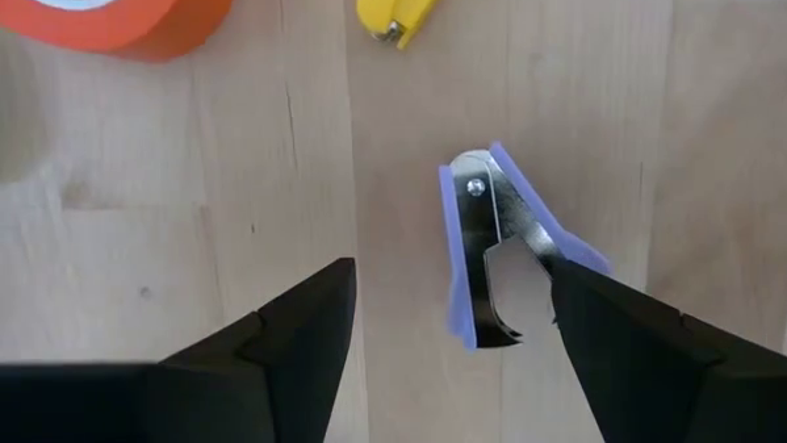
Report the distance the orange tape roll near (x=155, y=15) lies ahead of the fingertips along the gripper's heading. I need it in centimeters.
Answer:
1.6 cm
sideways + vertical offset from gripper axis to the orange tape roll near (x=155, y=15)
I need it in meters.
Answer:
0.074 m left, 0.063 m up
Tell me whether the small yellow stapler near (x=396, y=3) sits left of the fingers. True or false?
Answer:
true
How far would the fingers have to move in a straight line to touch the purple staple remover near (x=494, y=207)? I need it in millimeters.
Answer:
24 mm
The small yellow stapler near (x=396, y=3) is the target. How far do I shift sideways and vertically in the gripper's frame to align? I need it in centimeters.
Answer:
1.6 cm left, 6.6 cm up
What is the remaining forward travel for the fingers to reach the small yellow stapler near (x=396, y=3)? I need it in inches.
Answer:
0.9 in
